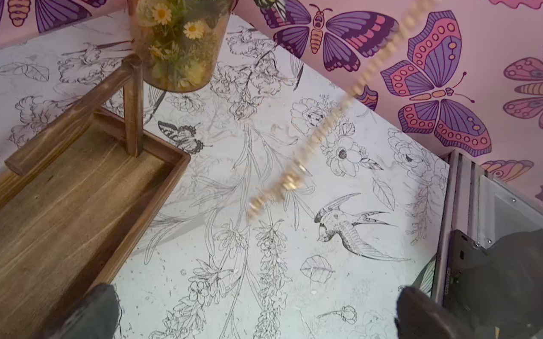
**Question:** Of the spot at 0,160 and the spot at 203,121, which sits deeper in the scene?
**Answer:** The spot at 203,121

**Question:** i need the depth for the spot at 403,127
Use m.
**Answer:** Around 0.677 m

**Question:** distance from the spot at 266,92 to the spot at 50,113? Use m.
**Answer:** Around 0.350 m

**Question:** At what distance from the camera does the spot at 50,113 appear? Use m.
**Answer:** Around 0.379 m

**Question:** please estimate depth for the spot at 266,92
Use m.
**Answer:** Around 0.552 m

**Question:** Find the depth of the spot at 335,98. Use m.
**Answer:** Around 0.615 m

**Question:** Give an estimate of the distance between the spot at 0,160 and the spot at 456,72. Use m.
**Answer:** Around 0.735 m

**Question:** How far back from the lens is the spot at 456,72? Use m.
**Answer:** Around 0.554 m

